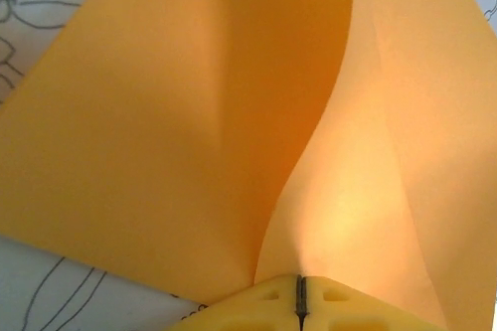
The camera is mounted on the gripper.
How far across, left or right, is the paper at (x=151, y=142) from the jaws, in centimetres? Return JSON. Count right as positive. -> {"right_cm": -2.6}
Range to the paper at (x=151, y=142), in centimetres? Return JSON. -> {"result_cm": 6.5}
